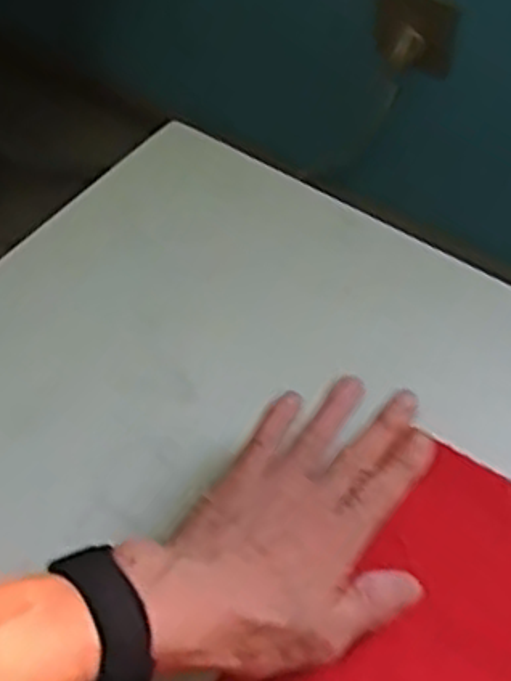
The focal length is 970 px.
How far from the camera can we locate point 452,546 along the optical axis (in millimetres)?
516

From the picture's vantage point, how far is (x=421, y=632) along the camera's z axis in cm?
49.4

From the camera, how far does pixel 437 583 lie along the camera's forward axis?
506 millimetres

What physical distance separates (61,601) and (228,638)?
0.259 feet

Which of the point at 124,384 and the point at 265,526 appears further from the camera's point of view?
the point at 124,384

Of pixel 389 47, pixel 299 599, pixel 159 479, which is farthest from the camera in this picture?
pixel 389 47

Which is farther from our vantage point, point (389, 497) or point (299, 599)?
point (389, 497)

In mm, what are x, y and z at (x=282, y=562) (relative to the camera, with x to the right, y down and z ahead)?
(12, 101, 456)

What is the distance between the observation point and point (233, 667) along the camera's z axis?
0.434 meters

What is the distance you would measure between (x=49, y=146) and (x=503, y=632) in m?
0.898

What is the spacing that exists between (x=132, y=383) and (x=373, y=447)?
16.6cm

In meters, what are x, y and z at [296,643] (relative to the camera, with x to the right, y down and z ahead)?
(0.018, 0.133, 0.444)

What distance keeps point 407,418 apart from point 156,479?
0.147 meters

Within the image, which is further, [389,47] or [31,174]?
[31,174]

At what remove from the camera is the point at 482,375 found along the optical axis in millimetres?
1456

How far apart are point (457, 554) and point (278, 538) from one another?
105 millimetres

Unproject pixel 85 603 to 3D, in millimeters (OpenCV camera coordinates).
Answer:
(-68, 105, 398)

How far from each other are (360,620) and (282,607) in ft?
0.143

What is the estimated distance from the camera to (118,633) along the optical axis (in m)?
0.396

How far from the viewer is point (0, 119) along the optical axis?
1.131m

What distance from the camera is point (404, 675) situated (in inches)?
18.95

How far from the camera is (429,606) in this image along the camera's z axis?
0.499 m

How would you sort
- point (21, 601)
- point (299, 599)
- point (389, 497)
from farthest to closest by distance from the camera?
point (389, 497), point (299, 599), point (21, 601)
